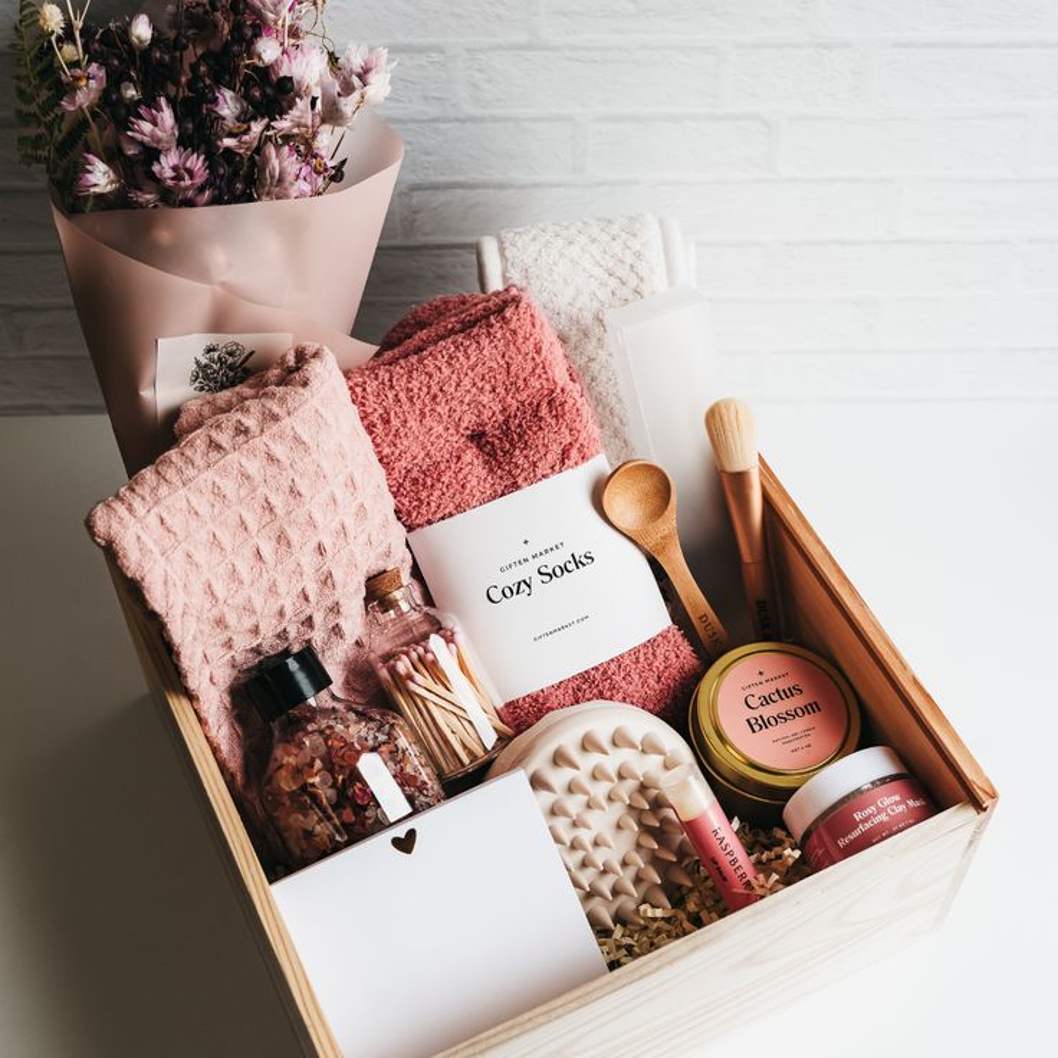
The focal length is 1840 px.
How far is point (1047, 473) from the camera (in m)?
0.99
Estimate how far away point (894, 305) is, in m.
0.98
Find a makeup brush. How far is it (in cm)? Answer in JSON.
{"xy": [746, 506], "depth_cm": 81.9}
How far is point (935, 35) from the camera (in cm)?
86.6
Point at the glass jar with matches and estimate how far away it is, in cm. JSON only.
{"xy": [433, 677], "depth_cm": 76.2}
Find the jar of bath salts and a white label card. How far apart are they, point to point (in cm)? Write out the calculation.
Jar of bath salts: at (332, 762), depth ≈ 71.8 cm
White label card: at (541, 582), depth ≈ 79.3 cm
Offset across the image ≈ 10.6 cm
Depth offset = 79.3 − 71.8 = 7.5 cm
Total distance = √(offset across the image² + depth offset²) = √(10.6² + 7.5²) = 13.0 cm
